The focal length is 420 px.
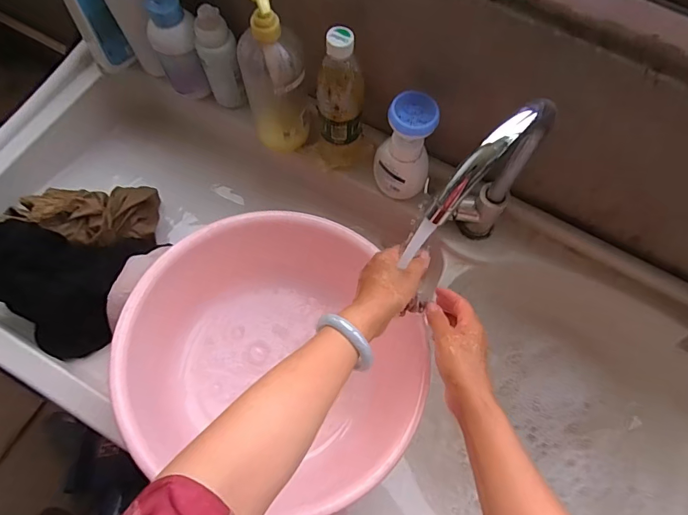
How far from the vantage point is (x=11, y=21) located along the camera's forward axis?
1.325 meters

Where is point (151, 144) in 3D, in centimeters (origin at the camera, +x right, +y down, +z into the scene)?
(-42.2, -24.9, 93.8)

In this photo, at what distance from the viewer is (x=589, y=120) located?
18.42 inches

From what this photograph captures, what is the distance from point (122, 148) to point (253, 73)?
46.5 cm

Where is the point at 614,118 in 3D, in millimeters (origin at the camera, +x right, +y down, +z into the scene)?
(299, -152, 451)

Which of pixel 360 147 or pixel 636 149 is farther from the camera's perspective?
pixel 360 147

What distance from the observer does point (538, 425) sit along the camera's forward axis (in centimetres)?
69.5

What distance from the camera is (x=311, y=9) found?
535 mm

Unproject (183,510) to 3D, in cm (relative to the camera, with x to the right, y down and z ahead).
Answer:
(-10.0, 15.9, 26.7)

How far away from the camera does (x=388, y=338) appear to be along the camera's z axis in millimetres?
600

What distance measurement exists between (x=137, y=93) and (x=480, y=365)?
2.657 feet

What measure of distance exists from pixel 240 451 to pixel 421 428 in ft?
1.546

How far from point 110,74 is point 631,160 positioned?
840 mm

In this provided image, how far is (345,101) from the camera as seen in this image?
54.9cm

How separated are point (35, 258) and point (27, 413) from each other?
41.30 inches

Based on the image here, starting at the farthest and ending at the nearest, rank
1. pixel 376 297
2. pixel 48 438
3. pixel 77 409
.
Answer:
pixel 48 438 > pixel 77 409 > pixel 376 297

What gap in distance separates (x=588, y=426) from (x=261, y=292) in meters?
0.592

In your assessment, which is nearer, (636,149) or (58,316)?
(636,149)

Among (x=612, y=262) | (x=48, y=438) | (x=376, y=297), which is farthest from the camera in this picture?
(x=48, y=438)

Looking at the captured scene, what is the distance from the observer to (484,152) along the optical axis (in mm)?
346

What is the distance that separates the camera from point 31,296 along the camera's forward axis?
22.86 inches

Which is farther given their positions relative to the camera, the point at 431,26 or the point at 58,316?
the point at 58,316

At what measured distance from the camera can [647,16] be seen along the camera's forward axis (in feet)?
1.214
